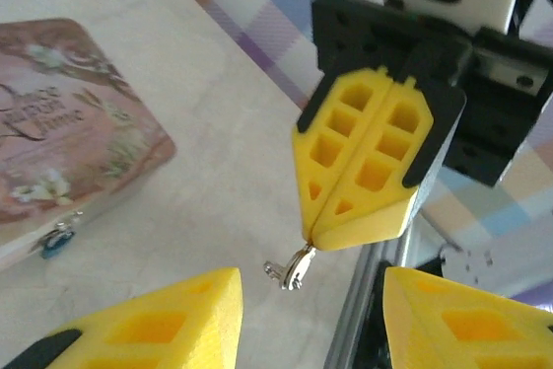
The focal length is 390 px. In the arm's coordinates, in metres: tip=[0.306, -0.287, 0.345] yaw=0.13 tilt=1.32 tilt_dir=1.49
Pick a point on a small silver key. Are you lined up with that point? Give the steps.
Small silver key: at (289, 270)
Spot straight below the gripper: below the picture
Gap right in the picture ≈ 0.017 m
Gap up in the picture ≈ 0.022 m
Picture right, in the arm's axes = (cos(yaw), sin(yaw)) = (cos(0.13), sin(0.13)) = (0.992, 0.130)
Picture up, in the arm's axes = (-sin(yaw), cos(yaw)) = (-0.130, 0.992)
Move = gap right * picture right + gap up * picture up = 0.017 * (0.992, 0.130) + 0.022 * (-0.130, 0.992) = (0.014, 0.024) m
New position = tip + move = (0.306, -0.287) + (0.014, 0.024) = (0.320, -0.263) m
Distance to move = sqrt(0.014^2 + 0.024^2) = 0.028 m
Lined up (within 0.02 m)? 0.028 >= 0.02, so no
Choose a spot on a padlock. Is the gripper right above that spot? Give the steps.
Padlock: at (56, 241)
Spot straight below the gripper: below the picture
Gap right in the picture ≈ -0.043 m
Gap up in the picture ≈ 0.123 m
Picture right, in the arm's axes = (cos(yaw), sin(yaw)) = (cos(0.13), sin(0.13)) = (0.992, 0.130)
Picture up, in the arm's axes = (-sin(yaw), cos(yaw)) = (-0.130, 0.992)
Move = gap right * picture right + gap up * picture up = -0.043 * (0.992, 0.130) + 0.123 * (-0.130, 0.992) = (-0.059, 0.116) m
New position = tip + move = (0.306, -0.287) + (-0.059, 0.116) = (0.247, -0.171) m
Distance to move = sqrt((-0.059)^2 + 0.116^2) = 0.130 m
Lined up (within 0.02 m)? 0.130 >= 0.02, so no
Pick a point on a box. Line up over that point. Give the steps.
Box: at (69, 120)
Spot straight below the gripper: below the picture
Gap right in the picture ≈ -0.080 m
Gap up in the picture ≈ 0.206 m
Picture right, in the arm's axes = (cos(yaw), sin(yaw)) = (cos(0.13), sin(0.13)) = (0.992, 0.130)
Picture up, in the arm's axes = (-sin(yaw), cos(yaw)) = (-0.130, 0.992)
Move = gap right * picture right + gap up * picture up = -0.080 * (0.992, 0.130) + 0.206 * (-0.130, 0.992) = (-0.106, 0.194) m
New position = tip + move = (0.306, -0.287) + (-0.106, 0.194) = (0.200, -0.093) m
Distance to move = sqrt((-0.106)^2 + 0.194^2) = 0.221 m
Lined up before the move (within 0.02 m)? 0.221 >= 0.02, so no
